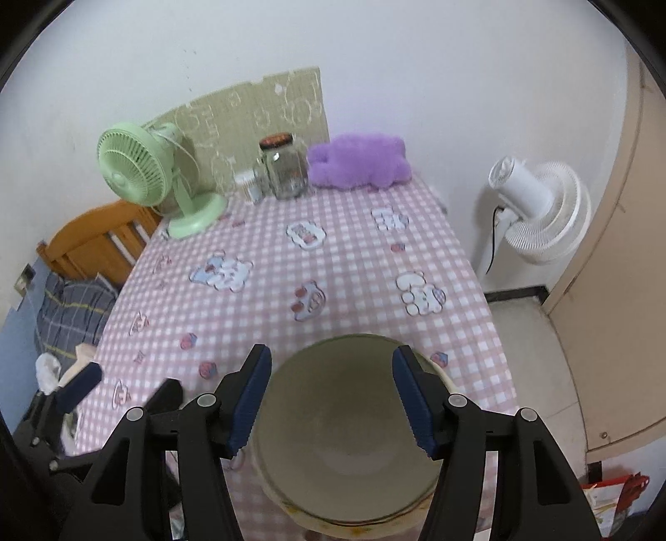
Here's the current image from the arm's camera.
As for pixel (329, 323) and pixel (508, 127), the farther away is pixel (508, 127).
Looking through the camera, pixel (495, 140) is about 511mm away.
The distance from the camera to pixel (253, 160) is 582mm.
The image puts pixel (174, 279) at a depth of 447mm.
